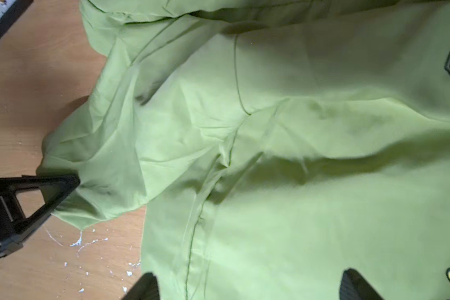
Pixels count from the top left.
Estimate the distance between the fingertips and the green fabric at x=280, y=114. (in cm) 16.7
